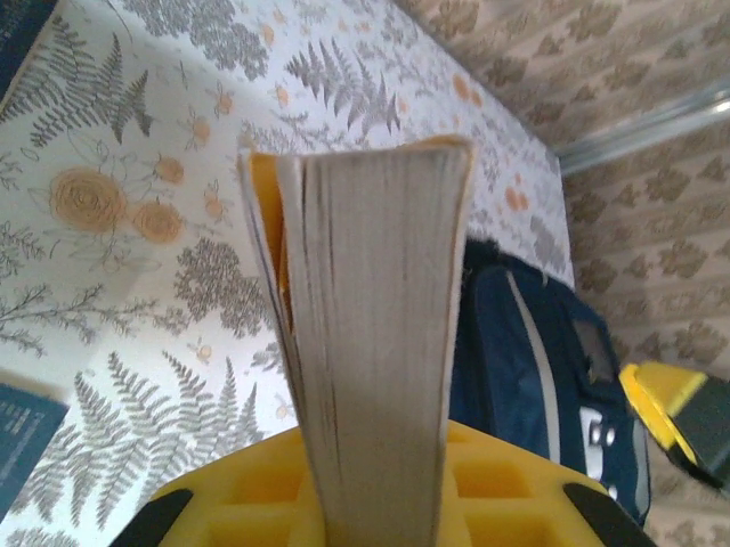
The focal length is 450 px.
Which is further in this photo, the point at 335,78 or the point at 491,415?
the point at 335,78

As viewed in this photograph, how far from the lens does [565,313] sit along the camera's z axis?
1.788ft

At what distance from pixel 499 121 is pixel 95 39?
583 mm

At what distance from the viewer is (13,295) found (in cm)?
22.8

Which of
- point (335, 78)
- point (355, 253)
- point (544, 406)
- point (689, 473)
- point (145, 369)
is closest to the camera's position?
point (355, 253)

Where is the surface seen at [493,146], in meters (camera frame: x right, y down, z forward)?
(0.189, -0.195, 0.674)

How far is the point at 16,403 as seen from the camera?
210mm

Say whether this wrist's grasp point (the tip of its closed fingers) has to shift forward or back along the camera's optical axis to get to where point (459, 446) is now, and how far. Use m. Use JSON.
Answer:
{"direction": "back", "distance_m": 0.018}

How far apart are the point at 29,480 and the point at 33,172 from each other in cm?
16.3

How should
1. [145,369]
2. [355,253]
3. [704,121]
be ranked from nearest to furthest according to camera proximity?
[355,253]
[145,369]
[704,121]

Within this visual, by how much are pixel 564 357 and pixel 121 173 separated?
1.416 ft

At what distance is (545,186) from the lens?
2.614ft

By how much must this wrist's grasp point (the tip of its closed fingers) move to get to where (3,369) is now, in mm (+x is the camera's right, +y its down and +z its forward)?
(-184, 13, 126)

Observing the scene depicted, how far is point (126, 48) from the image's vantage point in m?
0.30

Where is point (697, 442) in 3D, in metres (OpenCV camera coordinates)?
(0.201, 0.103, 0.269)

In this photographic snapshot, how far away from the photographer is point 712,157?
0.74 metres

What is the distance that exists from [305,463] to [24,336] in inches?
9.08

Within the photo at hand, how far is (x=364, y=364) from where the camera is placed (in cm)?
5.6

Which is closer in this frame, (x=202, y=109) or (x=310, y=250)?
(x=310, y=250)

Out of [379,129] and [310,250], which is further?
[379,129]

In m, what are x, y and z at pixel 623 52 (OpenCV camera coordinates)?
(0.390, -0.340, 0.674)

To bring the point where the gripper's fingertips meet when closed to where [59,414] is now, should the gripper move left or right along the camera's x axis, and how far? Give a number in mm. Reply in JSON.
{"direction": "left", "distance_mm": 157}

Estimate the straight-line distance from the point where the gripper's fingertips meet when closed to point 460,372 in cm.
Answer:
28.4

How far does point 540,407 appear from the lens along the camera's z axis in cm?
37.0

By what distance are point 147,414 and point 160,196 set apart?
13.9cm

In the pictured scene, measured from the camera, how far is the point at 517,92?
76.2 centimetres

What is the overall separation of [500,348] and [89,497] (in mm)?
305
